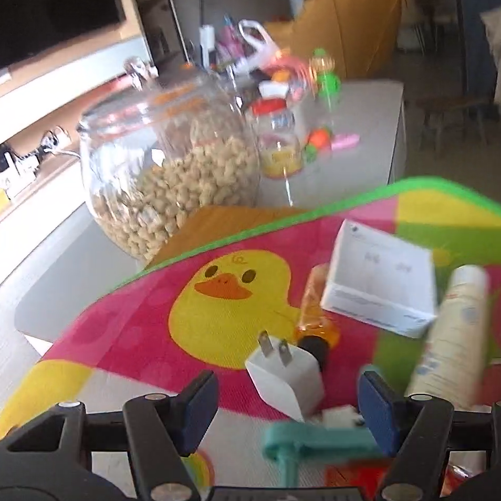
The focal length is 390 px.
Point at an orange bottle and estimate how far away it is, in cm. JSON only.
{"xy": [316, 310], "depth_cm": 25.3}
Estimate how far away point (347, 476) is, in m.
0.182
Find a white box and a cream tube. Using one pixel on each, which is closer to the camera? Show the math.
White box: at (379, 281), depth ≈ 23.9 cm
Cream tube: at (450, 336), depth ≈ 21.4 cm
Comparison: 21.4 < 23.9
Closer to the camera: cream tube
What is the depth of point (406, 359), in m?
0.235
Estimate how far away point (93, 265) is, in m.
0.654
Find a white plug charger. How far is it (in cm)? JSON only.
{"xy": [285, 381], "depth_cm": 18.8}
